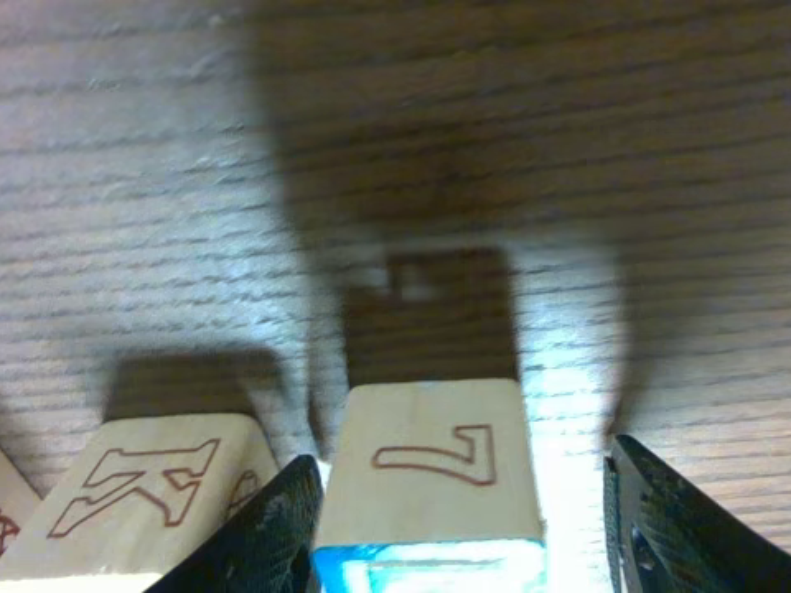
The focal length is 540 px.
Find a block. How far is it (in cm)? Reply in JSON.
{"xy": [430, 526], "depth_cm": 6.9}
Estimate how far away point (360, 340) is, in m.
0.088
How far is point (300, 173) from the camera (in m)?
0.073
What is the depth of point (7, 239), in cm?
7.8
